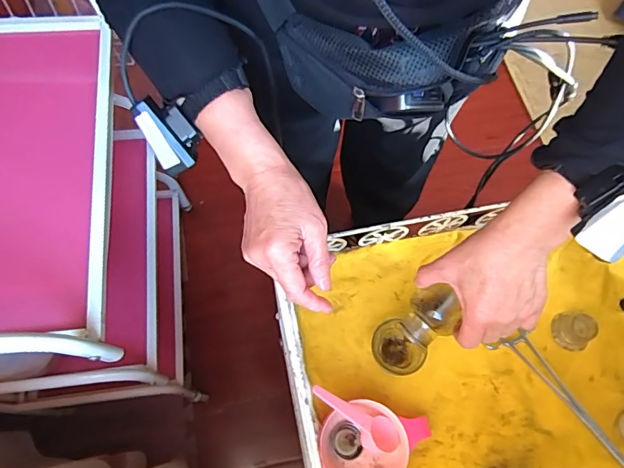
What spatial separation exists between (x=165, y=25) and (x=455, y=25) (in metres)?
0.238

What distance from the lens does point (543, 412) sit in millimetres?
487

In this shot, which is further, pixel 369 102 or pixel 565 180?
pixel 369 102

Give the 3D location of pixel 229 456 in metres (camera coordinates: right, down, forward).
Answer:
(-0.185, 0.500, 1.004)

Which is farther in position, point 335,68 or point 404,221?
point 404,221

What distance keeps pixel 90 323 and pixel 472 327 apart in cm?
39.5

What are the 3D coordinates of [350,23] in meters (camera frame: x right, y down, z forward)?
(0.033, -0.178, 0.377)

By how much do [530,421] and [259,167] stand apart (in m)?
0.394

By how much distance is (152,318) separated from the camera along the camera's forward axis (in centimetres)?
75.9

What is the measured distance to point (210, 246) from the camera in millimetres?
1262

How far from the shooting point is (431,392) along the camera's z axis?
0.492m

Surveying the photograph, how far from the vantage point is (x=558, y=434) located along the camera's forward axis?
0.478 meters

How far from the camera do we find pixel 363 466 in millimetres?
456

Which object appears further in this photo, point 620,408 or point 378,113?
point 620,408

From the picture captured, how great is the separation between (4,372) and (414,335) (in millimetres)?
612

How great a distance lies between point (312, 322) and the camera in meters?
0.516

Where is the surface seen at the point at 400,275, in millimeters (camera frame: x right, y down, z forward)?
(108, 51, 547)

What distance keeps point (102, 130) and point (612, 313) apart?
0.674m

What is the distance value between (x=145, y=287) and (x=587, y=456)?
66.3cm

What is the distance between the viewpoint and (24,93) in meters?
0.950

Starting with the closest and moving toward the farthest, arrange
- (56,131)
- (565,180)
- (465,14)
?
(565,180)
(465,14)
(56,131)

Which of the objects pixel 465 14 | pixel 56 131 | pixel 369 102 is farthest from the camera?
pixel 56 131

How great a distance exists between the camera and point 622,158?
1.023 ft
